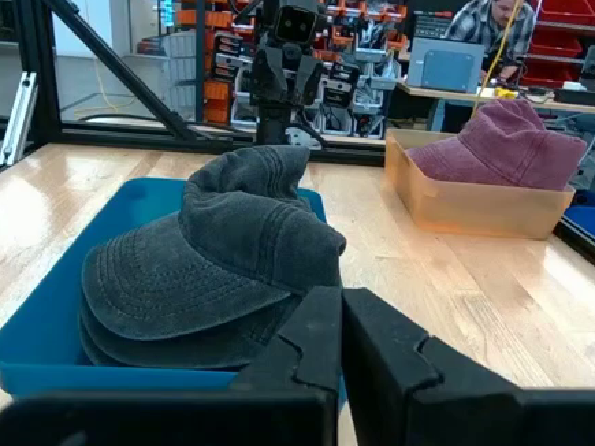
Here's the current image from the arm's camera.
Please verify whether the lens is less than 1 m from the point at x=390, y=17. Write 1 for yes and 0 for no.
0
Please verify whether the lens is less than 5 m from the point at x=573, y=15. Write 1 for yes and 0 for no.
1
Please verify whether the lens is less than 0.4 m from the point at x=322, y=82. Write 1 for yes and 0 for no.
0
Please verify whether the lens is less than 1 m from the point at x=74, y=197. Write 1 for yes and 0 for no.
1
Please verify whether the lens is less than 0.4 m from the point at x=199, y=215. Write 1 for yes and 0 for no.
1
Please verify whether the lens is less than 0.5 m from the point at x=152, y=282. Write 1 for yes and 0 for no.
1
